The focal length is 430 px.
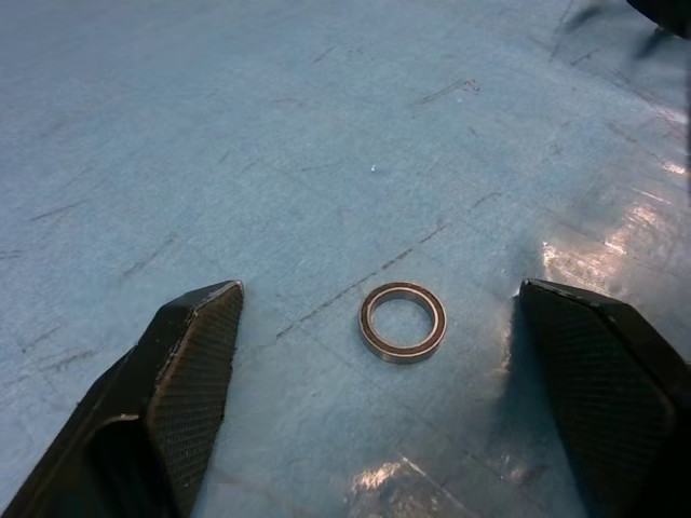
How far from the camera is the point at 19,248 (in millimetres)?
126

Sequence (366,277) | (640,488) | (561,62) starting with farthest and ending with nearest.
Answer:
(561,62)
(366,277)
(640,488)

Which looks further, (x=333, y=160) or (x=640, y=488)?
(x=333, y=160)

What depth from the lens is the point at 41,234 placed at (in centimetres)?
13.0

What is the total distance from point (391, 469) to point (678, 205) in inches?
4.39

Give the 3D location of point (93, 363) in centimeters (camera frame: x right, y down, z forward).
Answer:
(-5.9, 2.4, 10.0)

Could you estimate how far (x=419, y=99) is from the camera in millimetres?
162

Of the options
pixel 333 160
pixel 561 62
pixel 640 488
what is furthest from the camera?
pixel 561 62

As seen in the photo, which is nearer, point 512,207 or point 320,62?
point 512,207

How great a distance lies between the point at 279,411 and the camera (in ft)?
0.297

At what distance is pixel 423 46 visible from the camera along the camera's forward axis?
18.7 centimetres

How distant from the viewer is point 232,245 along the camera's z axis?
12.1cm

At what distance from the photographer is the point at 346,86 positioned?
171mm

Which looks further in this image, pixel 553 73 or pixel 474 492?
pixel 553 73

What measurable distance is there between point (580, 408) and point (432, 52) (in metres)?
0.158

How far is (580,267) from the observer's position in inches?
4.34

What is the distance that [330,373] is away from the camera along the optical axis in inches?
3.76

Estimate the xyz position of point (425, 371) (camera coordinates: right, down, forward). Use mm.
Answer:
(18, 24, 95)

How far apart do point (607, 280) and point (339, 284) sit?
0.223 ft

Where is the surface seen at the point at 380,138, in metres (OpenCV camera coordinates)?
(0.013, -0.043, 0.148)

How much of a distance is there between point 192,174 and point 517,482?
126 mm

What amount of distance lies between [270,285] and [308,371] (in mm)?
27

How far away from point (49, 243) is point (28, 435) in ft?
0.195
